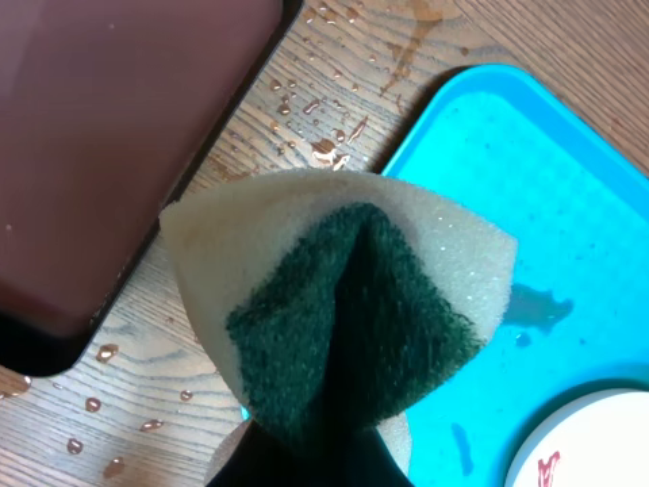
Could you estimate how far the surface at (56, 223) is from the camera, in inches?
10.1 inches.
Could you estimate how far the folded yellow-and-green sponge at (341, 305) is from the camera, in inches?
2.7 inches.
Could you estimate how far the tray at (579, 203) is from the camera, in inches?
12.7 inches.
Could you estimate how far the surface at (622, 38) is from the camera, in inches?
11.9 inches.
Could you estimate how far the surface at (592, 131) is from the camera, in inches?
11.8 inches.
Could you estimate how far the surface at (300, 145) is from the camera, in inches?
10.9 inches.
